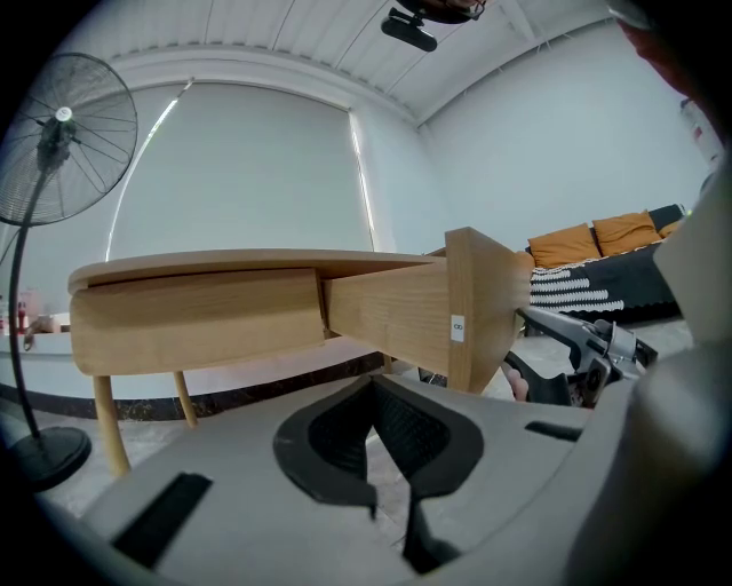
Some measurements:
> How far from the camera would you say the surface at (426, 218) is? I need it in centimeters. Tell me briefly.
Looks like 144 cm.
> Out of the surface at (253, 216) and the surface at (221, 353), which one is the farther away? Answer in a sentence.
The farther one is the surface at (253, 216).
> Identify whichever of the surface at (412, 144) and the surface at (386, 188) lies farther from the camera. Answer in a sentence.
The surface at (412, 144), it's more distant.
